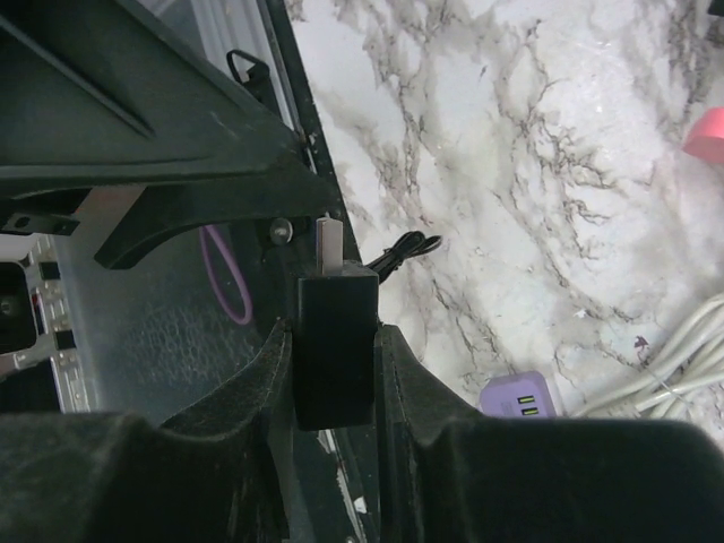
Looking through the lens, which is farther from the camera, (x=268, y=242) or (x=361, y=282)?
(x=268, y=242)

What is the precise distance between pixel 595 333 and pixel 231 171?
1.075 ft

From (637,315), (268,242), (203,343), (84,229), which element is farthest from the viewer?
(84,229)

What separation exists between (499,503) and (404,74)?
437 mm

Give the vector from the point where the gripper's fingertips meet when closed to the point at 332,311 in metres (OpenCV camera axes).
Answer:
(-0.004, -0.009, -0.019)

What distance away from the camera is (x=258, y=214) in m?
0.207

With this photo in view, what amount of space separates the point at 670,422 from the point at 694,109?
0.371 m

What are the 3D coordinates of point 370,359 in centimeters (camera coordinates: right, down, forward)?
(0.1, 2.6, 13.6)

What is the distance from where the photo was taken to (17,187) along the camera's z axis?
11.0 centimetres

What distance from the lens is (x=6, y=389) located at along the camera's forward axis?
0.797 meters

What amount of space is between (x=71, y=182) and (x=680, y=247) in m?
0.366

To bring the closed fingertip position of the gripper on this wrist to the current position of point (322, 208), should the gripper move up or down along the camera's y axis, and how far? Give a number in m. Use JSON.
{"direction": "up", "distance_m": 0.050}

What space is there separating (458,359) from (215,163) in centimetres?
33.3

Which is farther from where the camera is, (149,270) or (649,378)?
(149,270)

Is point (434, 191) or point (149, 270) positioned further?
point (149, 270)

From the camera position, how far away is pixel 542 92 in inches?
14.12

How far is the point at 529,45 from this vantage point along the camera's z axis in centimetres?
36.2

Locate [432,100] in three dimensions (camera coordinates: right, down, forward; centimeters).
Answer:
(6.1, -15.9, 40.4)

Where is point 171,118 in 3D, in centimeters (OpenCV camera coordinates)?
(-4.8, -3.9, 10.9)

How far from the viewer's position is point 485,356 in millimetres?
390

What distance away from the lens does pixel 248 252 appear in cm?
51.4

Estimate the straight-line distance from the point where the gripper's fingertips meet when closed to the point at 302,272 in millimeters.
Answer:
29

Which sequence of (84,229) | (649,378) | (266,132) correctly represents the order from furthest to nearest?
(84,229), (649,378), (266,132)

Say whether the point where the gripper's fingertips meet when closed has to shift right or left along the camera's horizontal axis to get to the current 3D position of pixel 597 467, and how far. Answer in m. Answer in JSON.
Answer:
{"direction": "right", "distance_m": 0.022}

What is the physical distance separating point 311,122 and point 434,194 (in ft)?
0.536

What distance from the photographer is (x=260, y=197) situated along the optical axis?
0.206 m

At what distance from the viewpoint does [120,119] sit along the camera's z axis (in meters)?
0.109
